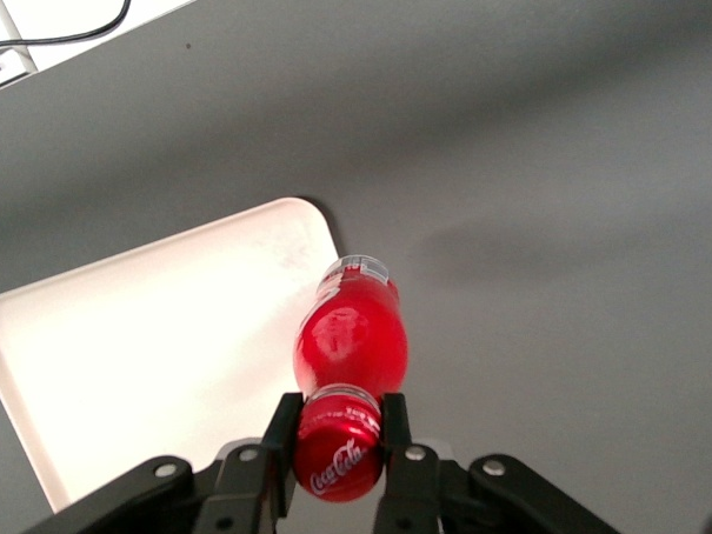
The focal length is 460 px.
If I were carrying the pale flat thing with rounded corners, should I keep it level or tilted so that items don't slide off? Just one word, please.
Level
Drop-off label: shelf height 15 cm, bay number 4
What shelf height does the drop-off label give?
15 cm
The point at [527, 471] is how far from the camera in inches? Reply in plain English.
It's roughly 4.0 inches from the lens.
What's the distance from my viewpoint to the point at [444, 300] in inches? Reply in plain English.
Looks like 17.0 inches.
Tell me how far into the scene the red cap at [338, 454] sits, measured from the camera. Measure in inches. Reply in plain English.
Its depth is about 5.0 inches.
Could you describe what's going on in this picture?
A black two-fingered gripper reaches in from the bottom of the view, with a red item marked Coca-Cola between its fingers. Next to it, a pale, round-cornered tray lies on a plain gray surface. A dark cable crosses a white area in the top left corner.
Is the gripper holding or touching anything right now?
Yes, its fingers are around the red Coca-Cola item.
